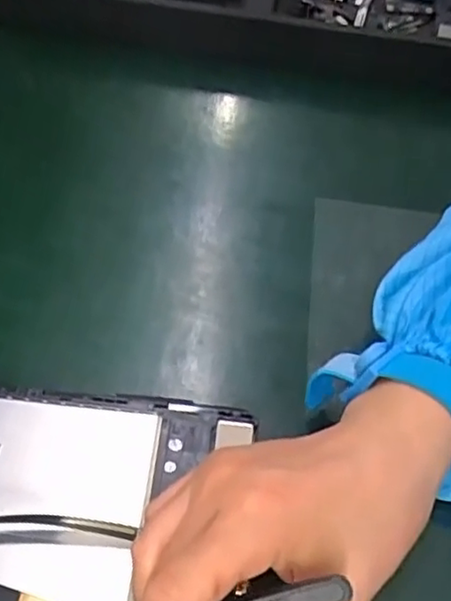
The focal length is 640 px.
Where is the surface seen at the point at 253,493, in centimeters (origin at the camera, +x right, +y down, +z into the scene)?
(1.0, 6.6, 22.0)

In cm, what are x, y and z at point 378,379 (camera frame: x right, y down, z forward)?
(6.7, 3.5, 28.6)

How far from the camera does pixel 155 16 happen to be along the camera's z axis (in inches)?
18.96

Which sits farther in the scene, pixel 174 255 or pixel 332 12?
pixel 332 12

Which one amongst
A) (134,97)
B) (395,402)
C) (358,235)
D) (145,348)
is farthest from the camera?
(134,97)

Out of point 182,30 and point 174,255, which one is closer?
point 174,255

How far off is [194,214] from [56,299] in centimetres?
10.0

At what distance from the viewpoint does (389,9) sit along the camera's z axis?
529 millimetres

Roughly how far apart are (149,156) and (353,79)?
0.174 m

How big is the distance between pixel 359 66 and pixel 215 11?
0.374 feet

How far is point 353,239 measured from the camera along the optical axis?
402 mm

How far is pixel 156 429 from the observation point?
29.7cm

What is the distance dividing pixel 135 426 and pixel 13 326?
0.102 metres

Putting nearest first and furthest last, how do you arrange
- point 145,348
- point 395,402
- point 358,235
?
1. point 395,402
2. point 145,348
3. point 358,235

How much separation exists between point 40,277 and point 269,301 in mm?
134

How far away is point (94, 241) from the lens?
1.272ft

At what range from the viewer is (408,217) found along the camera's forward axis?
0.414 metres

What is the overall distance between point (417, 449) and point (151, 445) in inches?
4.56

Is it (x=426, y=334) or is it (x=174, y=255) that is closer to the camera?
(x=426, y=334)

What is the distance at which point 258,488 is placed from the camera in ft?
0.728

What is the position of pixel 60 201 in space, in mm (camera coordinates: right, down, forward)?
(-104, -62, 402)

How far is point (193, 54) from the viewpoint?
50.1cm

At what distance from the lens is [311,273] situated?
0.388 m
